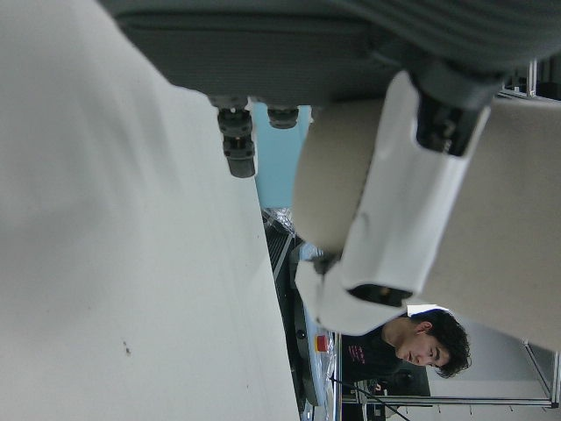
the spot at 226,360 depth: 40cm
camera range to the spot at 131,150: 28cm
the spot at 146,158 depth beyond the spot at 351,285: 20cm
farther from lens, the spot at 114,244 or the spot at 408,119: The spot at 114,244
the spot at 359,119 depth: 10cm
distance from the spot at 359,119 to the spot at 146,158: 23cm
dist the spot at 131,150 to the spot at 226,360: 23cm
